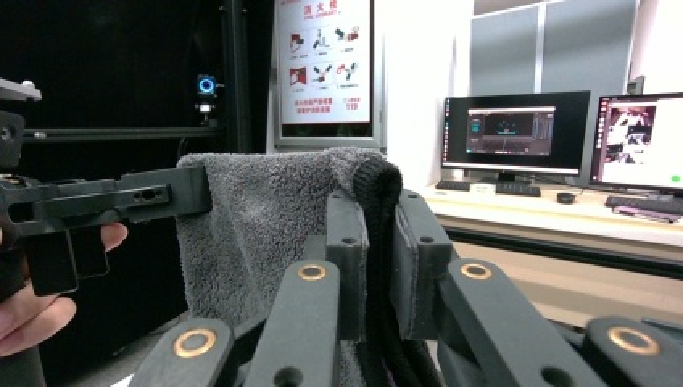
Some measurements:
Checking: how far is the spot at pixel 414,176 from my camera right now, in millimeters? Estimated at 1568 mm.
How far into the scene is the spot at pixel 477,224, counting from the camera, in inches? Maybe 53.4 in.
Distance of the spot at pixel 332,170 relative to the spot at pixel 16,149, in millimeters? My estimate is 193 mm.
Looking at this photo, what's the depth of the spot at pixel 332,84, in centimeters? 158.2 cm from the camera.
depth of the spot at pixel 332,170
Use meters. Close to 0.115 m.
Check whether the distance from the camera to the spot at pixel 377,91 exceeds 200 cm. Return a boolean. False
